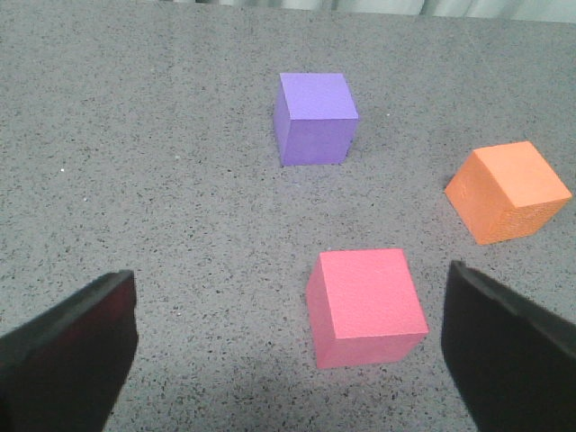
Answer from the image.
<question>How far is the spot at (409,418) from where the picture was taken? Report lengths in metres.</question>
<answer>0.295 metres.</answer>
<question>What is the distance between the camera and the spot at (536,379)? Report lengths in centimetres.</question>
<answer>7.1 centimetres.</answer>
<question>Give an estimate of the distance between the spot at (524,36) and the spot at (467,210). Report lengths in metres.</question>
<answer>0.365 metres.</answer>
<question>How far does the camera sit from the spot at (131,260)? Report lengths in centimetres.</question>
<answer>33.6 centimetres.</answer>
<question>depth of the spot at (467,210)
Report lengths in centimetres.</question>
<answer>39.3 centimetres.</answer>
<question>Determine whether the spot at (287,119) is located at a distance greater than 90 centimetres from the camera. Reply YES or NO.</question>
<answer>NO.</answer>
